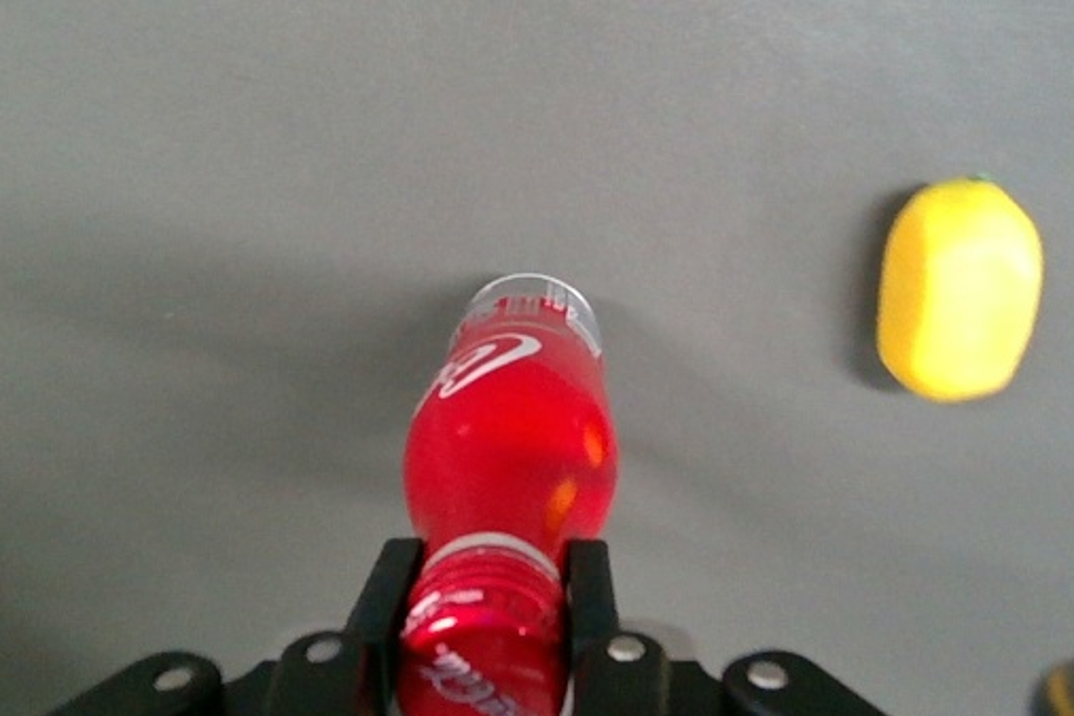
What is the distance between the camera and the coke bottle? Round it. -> 17 cm
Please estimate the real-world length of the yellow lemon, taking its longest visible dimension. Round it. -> 8 cm
